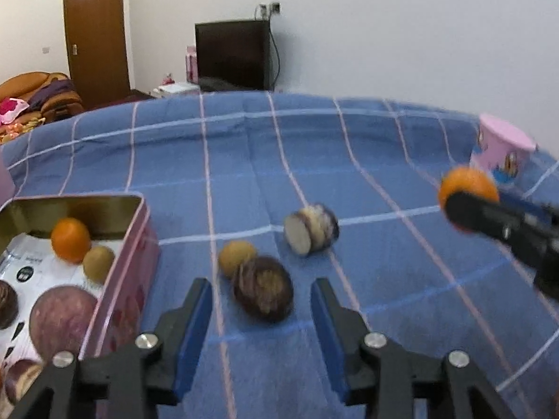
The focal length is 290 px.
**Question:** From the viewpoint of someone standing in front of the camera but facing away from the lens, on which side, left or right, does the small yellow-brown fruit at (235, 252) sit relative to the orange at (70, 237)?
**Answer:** right

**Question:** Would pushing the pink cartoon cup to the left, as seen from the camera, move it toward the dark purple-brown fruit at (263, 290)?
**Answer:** yes

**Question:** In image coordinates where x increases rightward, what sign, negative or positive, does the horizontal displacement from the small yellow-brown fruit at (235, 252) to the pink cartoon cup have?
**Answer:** positive

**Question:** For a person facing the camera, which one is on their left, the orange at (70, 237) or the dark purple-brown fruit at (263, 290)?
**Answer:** the dark purple-brown fruit

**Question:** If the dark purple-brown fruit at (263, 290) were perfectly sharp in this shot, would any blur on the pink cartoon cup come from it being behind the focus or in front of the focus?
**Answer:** behind the focus

